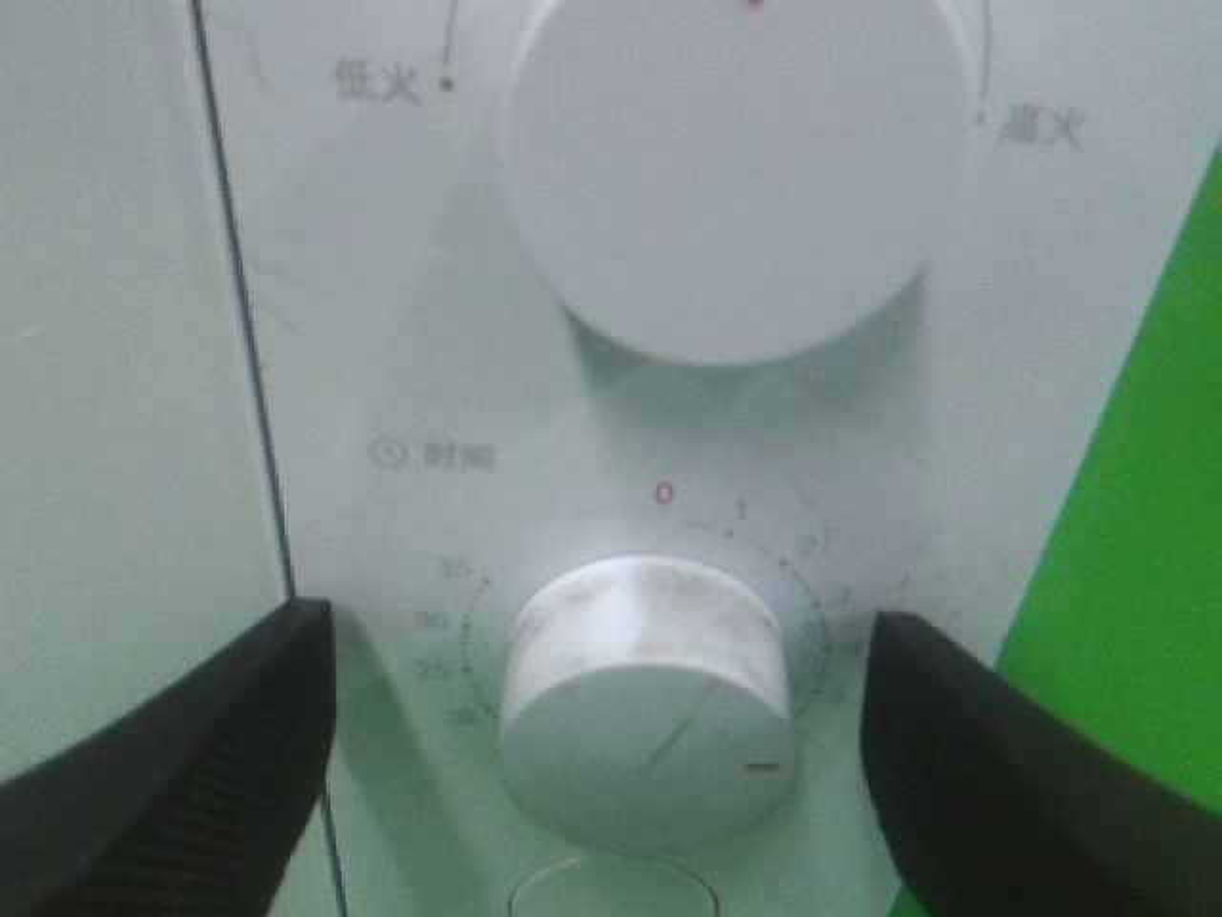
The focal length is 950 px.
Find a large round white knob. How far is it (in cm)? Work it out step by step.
Position in the image: (736, 172)
Edges: (506, 183), (955, 183)
Size in the image = 955 - 506 = 449 px
Physical size ~ 3.6 cm
Distance from the camera = focal length * physical size / size in the image = 950 * 3.6 / 449 = 7.6 cm
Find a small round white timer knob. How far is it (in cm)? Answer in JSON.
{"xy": [640, 698], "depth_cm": 11.0}
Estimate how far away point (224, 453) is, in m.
0.113
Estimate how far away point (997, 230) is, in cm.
9.5
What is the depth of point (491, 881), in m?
0.156
